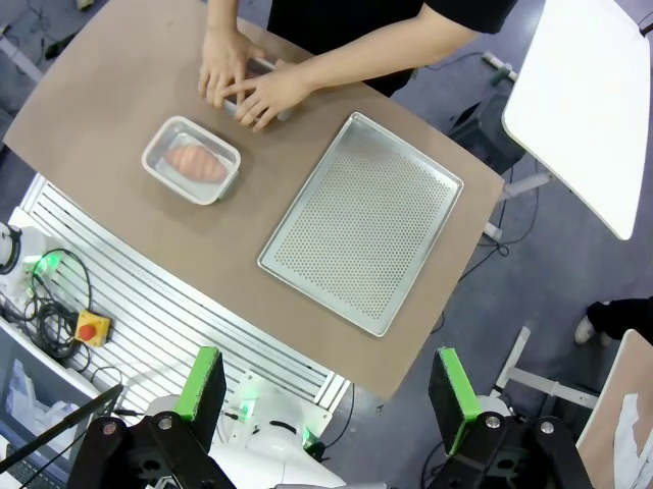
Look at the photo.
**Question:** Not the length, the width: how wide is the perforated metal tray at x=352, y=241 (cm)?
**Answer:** 30.4

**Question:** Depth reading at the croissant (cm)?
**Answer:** 70.4

